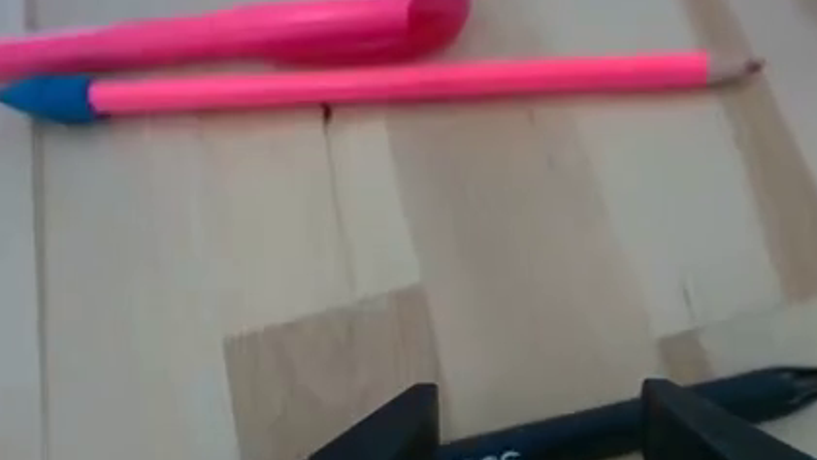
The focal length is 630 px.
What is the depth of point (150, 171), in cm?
15.4
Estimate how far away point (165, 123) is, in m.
0.158
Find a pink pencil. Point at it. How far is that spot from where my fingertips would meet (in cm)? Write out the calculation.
Where the fingertips would meet: at (544, 413), depth ~ 11.0 cm
Pink pencil: at (385, 86), depth ~ 14.7 cm
Forward = object depth - fingertip depth = 14.7 - 11.0 = 3.7 cm
Right of the fingertips ~ -3.4 cm
Down from the fingertips ~ -7.0 cm
Total distance = sqrt(forward**2 + right**2 + down**2) = sqrt(3.7**2 + (-3.4)**2 + (-7.0)**2) = 8.6 cm
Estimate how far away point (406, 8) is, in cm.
14.7
